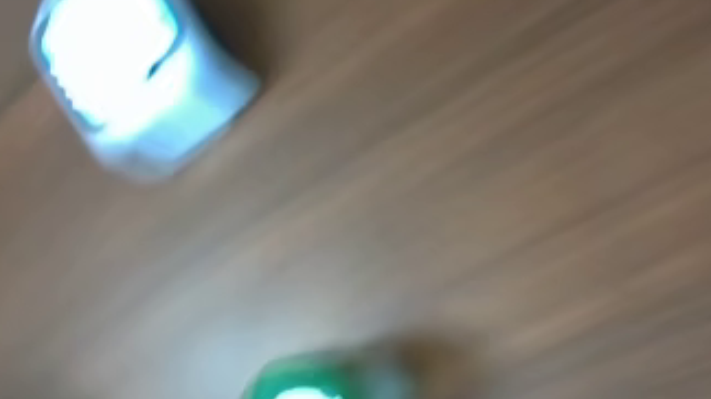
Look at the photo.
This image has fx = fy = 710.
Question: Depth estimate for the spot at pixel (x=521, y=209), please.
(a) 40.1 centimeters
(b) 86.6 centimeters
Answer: (a)

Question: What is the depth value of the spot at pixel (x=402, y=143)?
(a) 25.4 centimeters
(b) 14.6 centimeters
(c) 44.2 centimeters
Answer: (c)

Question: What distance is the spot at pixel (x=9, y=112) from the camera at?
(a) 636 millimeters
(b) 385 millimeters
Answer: (a)

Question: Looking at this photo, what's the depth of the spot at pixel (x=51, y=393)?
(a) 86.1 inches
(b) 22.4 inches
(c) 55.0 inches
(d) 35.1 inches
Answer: (b)

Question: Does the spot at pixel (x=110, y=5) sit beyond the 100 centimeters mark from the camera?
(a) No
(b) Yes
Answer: (a)

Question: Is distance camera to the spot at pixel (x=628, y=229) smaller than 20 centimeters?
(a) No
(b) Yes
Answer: (a)

